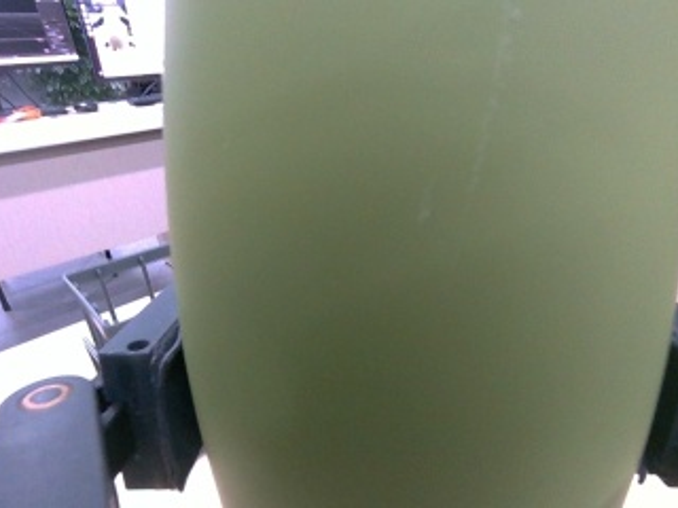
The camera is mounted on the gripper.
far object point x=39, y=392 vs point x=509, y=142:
Point x=39, y=392
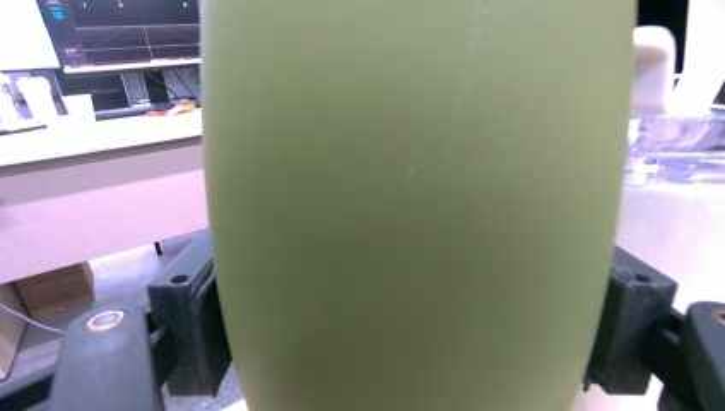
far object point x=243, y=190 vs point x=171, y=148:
Point x=171, y=148
